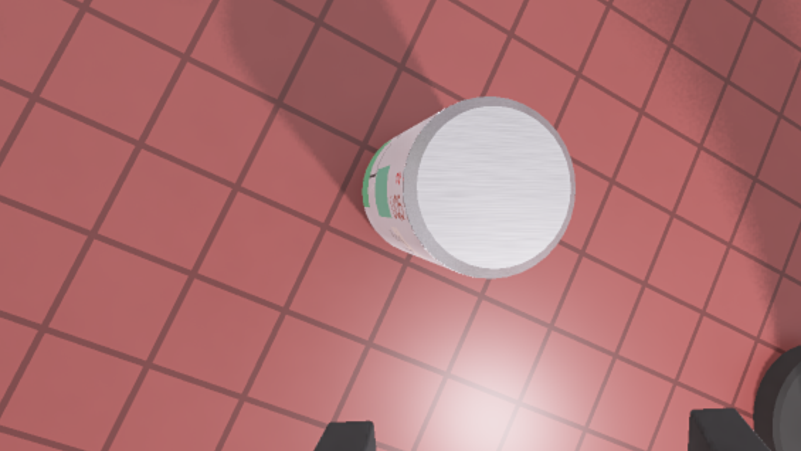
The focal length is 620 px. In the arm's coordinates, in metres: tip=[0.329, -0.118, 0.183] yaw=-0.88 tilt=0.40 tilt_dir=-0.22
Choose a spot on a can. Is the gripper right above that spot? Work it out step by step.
Can: at (474, 187)
Spot straight below the gripper: (381, 301)
Gap right in the picture ≈ 0.017 m
Gap up in the picture ≈ 0.058 m
Picture right, in the arm's axes = (cos(yaw), sin(yaw)) = (cos(-0.88), sin(-0.88)) = (0.637, -0.771)
Picture up, in the arm's axes = (-sin(yaw), cos(yaw)) = (0.771, 0.637)
Move = gap right × picture right + gap up × picture up = 0.017 × (0.637, -0.771) + 0.058 × (0.771, 0.637) = (0.056, 0.024) m
Target = tip + move = (0.329, -0.118) + (0.056, 0.024) = (0.385, -0.094) m
Distance to move = √(0.056² + 0.024²) = 0.061 m
Lined up (within 0.02 m)? 0.061 ≥ 0.02, so no
